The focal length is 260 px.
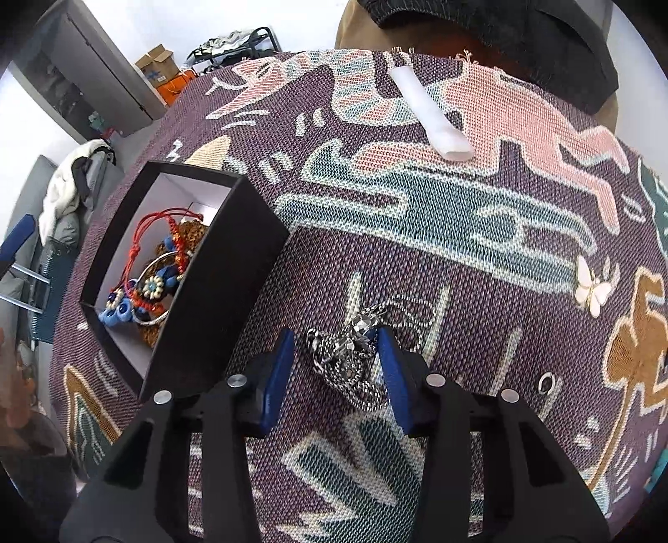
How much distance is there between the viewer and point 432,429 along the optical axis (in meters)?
0.057

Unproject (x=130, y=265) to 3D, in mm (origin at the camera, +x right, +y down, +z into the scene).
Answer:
(-119, -1, 115)

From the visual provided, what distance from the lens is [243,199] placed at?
0.350ft

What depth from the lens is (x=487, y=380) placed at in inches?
4.25

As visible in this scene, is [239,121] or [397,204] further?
[239,121]

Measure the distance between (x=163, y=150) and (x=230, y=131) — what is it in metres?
0.103

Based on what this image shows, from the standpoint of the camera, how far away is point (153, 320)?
4.57 inches

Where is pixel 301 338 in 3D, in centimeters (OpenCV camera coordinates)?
(-1.8, 3.9, 13.6)

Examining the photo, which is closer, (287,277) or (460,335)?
(460,335)

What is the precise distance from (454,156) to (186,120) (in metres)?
0.306

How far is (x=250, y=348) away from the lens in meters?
0.139

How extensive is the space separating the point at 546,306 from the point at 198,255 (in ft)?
0.599

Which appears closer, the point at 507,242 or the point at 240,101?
the point at 507,242

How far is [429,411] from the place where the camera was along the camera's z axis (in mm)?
66

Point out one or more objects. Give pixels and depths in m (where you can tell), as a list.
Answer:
- box [216, 267]: 0.106 m
- silver chain necklace [347, 355]
- small silver ring [546, 382]
- white strip [430, 113]: 0.163 m

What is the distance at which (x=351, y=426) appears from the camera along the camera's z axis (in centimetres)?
11.5

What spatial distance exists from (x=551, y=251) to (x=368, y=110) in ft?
0.574

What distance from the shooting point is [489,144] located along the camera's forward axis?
15.3 centimetres
